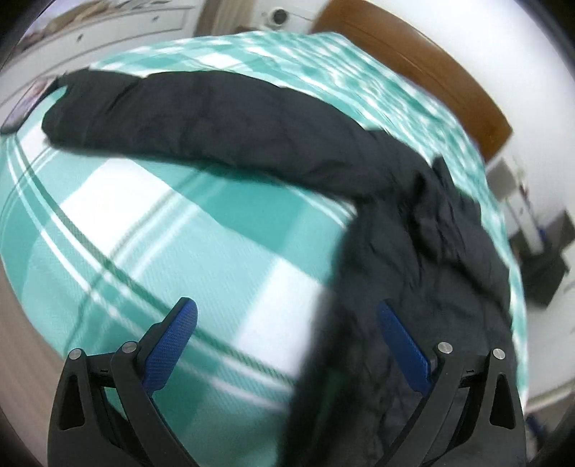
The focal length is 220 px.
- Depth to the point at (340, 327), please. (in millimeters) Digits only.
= 137
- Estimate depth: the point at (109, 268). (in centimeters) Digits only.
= 11.6
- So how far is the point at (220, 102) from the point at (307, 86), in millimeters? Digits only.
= 318
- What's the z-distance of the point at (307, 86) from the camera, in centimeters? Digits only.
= 41.3
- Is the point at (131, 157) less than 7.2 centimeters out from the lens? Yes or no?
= No.
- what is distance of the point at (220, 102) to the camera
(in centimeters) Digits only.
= 19.7
